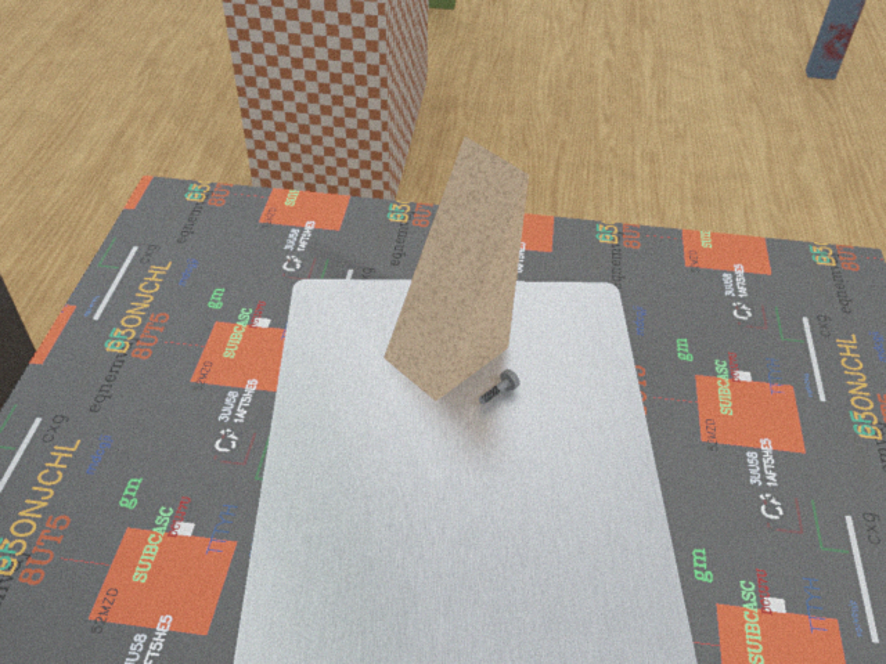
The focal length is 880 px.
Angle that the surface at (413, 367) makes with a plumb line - 26°
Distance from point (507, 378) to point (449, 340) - 5.0 cm
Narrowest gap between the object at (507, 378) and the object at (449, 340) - 1.7 cm
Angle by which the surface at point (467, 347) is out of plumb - 0°
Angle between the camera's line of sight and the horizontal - 47°
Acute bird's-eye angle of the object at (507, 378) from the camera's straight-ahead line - 45°
